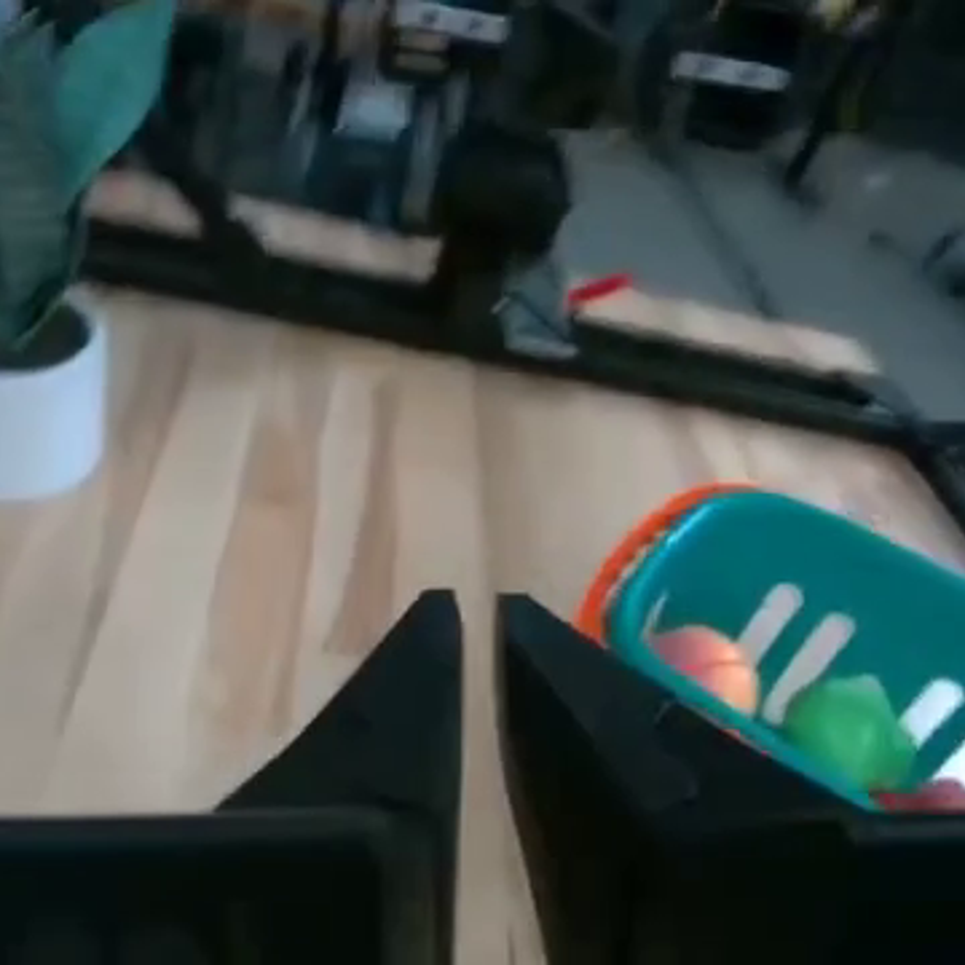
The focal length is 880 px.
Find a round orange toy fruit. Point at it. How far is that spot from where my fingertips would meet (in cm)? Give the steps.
Where the fingertips would meet: pixel (501, 634), depth: about 10.9 cm
Round orange toy fruit: pixel (695, 647), depth: about 38.6 cm
Ahead = object depth - fingertip depth = 38.6 - 10.9 = 27.7 cm
Right of the fingertips: about 11.3 cm
Down from the fingertips: about 5.3 cm
Total distance = sqrt(ahead^2 + right^2 + down^2) = sqrt(27.7^2 + 11.3^2 + 5.3^2) = 30.4 cm
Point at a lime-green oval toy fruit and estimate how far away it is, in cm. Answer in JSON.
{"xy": [843, 727], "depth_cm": 39.6}
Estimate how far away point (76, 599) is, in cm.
38.5
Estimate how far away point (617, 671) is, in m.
0.083
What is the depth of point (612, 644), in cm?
31.9
